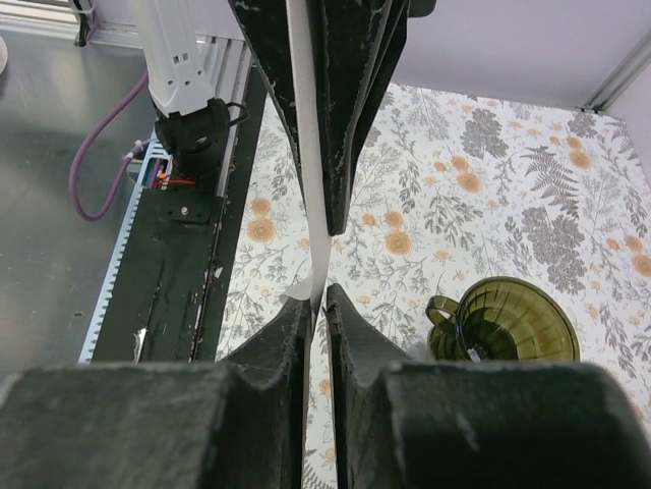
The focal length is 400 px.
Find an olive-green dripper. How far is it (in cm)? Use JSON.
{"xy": [505, 320], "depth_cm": 37.0}
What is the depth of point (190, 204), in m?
0.569
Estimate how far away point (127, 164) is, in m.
0.592
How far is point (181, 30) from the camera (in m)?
0.399
